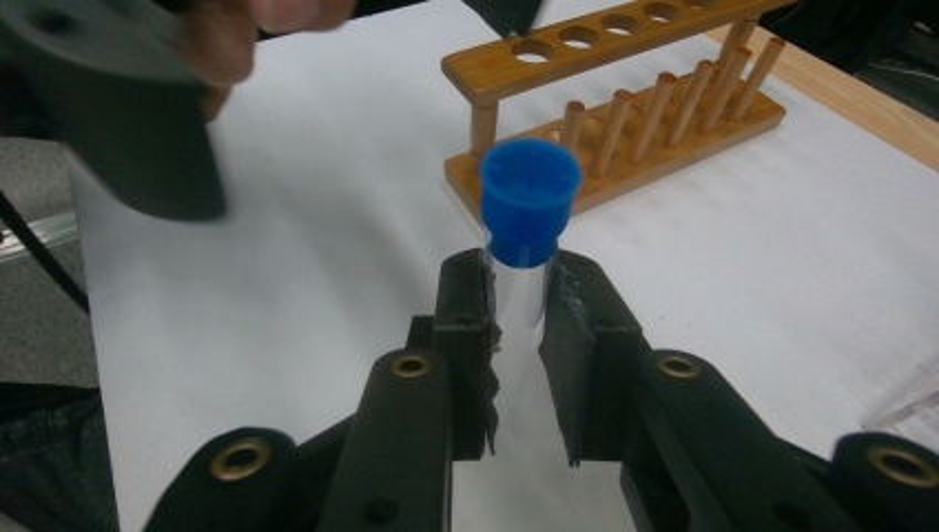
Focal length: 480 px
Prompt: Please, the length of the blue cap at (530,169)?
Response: Around 20 mm.

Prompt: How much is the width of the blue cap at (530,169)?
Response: Around 13 mm.

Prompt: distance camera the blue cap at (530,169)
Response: Around 67 mm.

